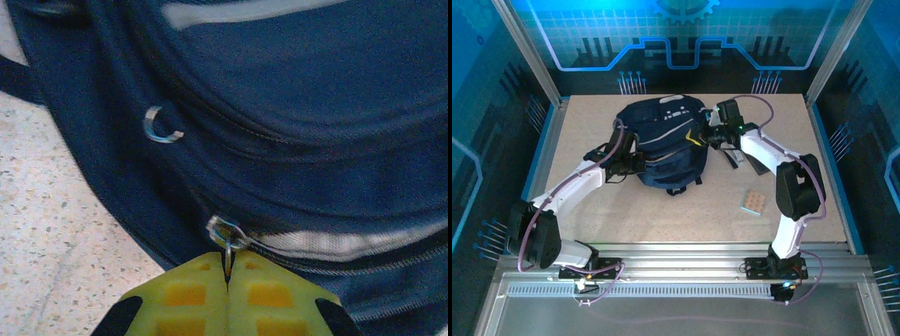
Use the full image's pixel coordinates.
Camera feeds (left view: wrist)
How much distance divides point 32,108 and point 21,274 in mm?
111

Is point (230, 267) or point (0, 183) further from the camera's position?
point (0, 183)

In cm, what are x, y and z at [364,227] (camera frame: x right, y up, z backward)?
(4.6, -2.0, -8.8)

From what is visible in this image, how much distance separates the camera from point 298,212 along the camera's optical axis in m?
0.090

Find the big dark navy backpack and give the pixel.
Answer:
(314, 105)

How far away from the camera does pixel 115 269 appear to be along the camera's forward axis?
0.637ft

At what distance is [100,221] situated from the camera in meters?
0.193

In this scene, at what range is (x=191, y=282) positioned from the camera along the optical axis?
0.070 meters

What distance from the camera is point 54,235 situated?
0.605 ft

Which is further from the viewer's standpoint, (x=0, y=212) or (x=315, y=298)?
(x=0, y=212)

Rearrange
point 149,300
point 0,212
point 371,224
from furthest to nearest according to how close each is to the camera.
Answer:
1. point 0,212
2. point 371,224
3. point 149,300

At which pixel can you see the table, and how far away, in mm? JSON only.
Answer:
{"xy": [41, 230], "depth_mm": 182}

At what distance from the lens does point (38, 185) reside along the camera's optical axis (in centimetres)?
18.3

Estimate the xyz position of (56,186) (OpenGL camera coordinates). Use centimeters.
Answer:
(-11.6, -1.3, -18.6)

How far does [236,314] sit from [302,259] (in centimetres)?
4.2

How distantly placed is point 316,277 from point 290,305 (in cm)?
3.8

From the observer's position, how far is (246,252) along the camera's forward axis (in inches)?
3.47

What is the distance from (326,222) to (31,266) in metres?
0.192

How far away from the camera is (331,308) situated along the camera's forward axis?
0.058 metres
